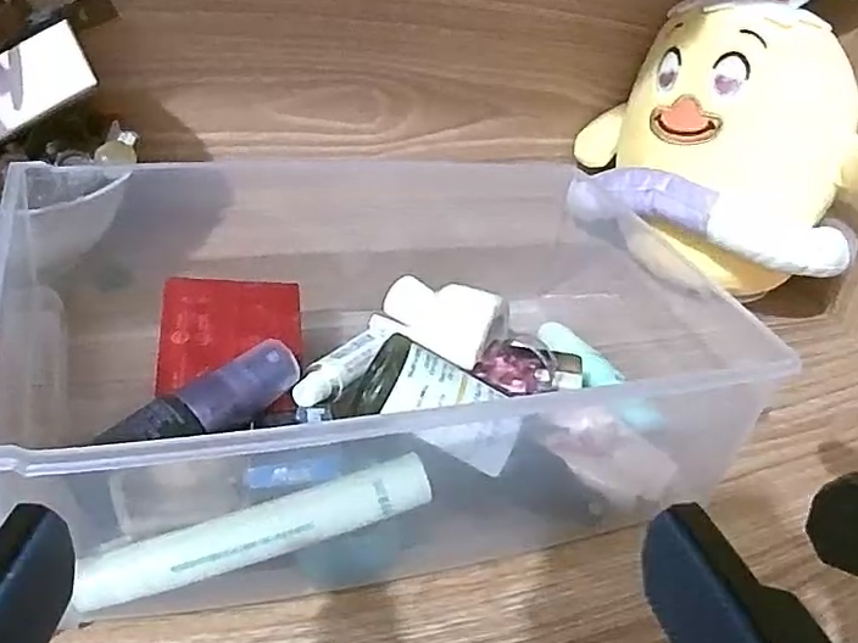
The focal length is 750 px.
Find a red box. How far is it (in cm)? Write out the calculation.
Position in the image: (213, 318)
Edges: (160, 336), (301, 336)
Apparent span = 301 - 160 = 141 px
Real span ≈ 5.4 cm
Depth = focal length * real span / apparent span = 750 * 5.4 / 141 = 28.7 cm
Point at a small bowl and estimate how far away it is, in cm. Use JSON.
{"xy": [71, 225], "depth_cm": 28.6}
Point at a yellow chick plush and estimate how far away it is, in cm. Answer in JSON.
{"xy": [735, 143], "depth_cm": 34.8}
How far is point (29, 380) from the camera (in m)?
0.229
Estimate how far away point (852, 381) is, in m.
0.360
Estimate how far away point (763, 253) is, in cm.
33.1
